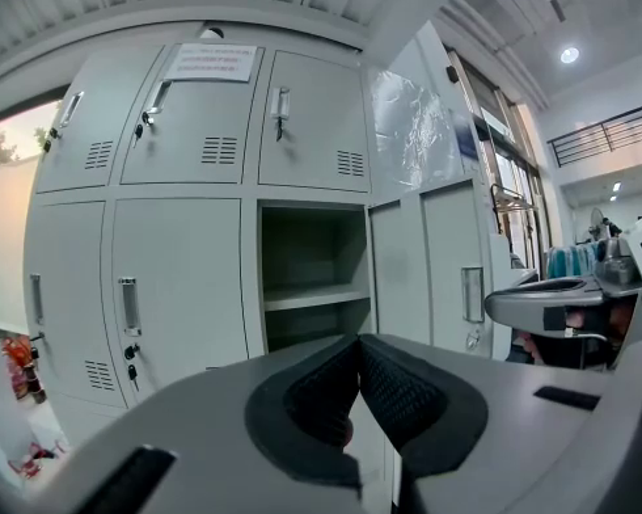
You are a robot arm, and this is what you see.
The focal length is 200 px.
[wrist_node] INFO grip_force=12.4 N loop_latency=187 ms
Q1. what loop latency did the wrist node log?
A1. The wrist node logged a loop latency of 187 ms.

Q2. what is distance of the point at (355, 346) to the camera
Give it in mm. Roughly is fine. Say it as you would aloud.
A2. One hundred millimetres.

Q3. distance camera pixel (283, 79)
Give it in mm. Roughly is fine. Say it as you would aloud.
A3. Three hundred eighty-two millimetres.

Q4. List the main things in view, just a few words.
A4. grey lockers, keys, paper notice, gripper, windows, railing, ceiling lights

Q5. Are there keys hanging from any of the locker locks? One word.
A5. Yes

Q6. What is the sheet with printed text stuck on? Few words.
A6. an upper locker door

